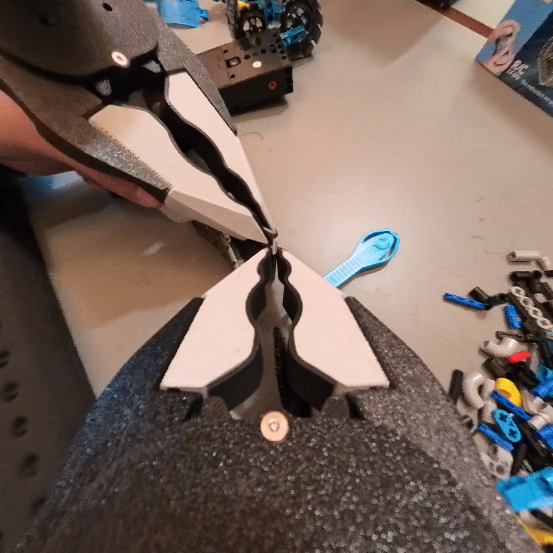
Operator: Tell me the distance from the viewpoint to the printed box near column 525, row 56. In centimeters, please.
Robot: 22.1 cm.
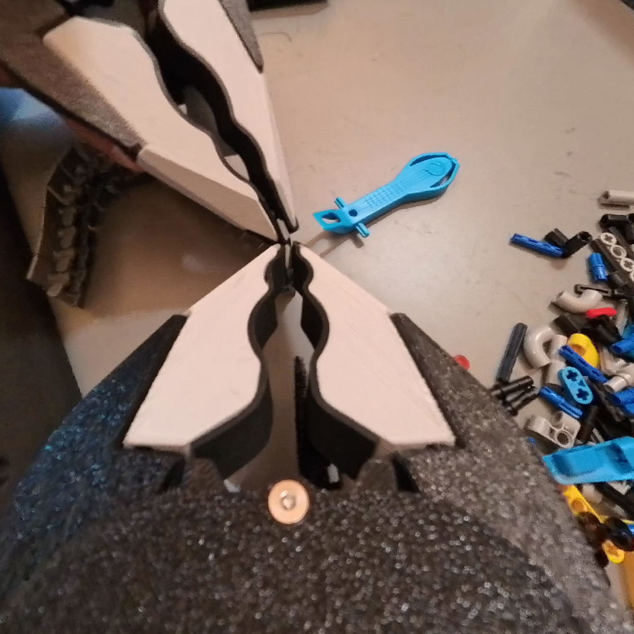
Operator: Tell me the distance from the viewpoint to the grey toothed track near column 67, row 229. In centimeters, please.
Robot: 16.0 cm.
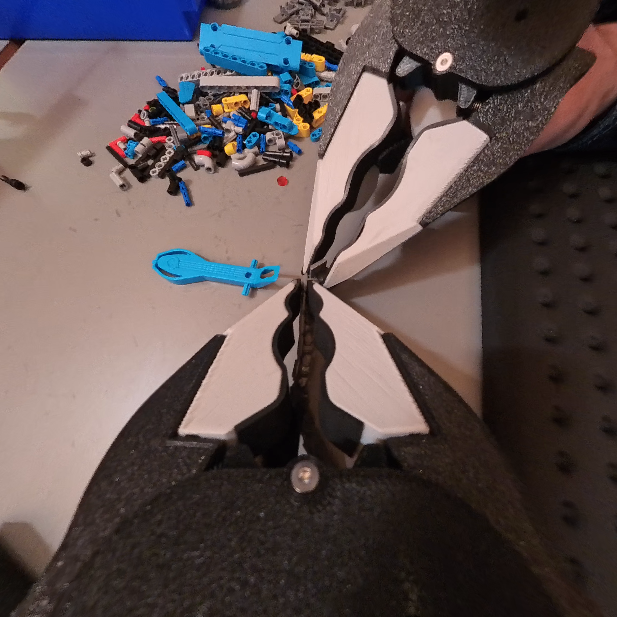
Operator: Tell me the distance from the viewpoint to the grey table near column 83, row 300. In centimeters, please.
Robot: 18.9 cm.
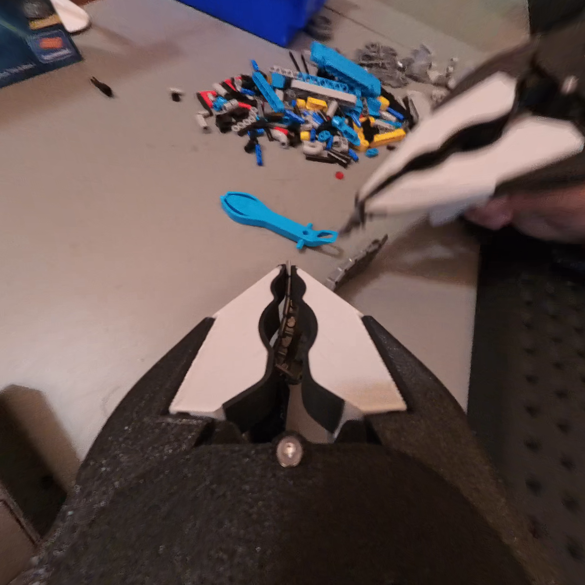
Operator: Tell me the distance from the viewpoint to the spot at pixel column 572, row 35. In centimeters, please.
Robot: 12.8 cm.
